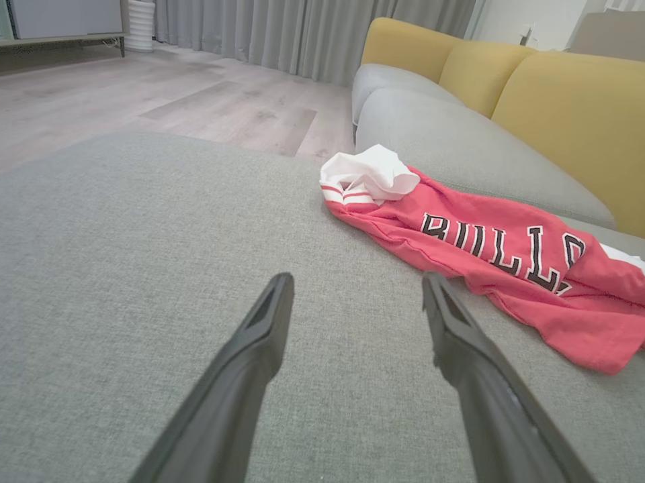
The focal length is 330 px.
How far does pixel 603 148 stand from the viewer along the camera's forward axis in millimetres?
798

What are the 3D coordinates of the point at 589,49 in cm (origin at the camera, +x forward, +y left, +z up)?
(135.4, -120.2, 87.8)

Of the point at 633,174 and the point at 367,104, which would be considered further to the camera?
the point at 367,104

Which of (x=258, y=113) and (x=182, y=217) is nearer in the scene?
(x=182, y=217)

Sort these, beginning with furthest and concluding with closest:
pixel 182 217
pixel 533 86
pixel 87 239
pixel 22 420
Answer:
pixel 533 86
pixel 182 217
pixel 87 239
pixel 22 420

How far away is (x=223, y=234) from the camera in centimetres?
27.3

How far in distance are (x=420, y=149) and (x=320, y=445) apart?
0.672m

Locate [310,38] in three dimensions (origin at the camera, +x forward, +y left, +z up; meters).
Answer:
(3.330, 0.112, 2.019)

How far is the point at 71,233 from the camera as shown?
0.252 meters

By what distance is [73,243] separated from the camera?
0.800 feet

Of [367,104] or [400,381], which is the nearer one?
[400,381]

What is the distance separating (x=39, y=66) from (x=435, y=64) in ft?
8.433

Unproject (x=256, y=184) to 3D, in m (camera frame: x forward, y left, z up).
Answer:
(0.359, 0.069, 0.060)

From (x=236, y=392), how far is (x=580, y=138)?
1187 mm

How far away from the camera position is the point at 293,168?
0.425 m

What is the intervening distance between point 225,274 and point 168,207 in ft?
0.330

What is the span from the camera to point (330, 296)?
0.767 feet

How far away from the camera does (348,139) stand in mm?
1917

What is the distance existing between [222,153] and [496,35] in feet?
9.314

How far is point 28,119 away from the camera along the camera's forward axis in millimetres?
1334

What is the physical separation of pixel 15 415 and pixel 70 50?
3132 millimetres

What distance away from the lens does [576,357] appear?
209 mm

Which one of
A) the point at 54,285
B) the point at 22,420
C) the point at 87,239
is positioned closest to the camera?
the point at 22,420
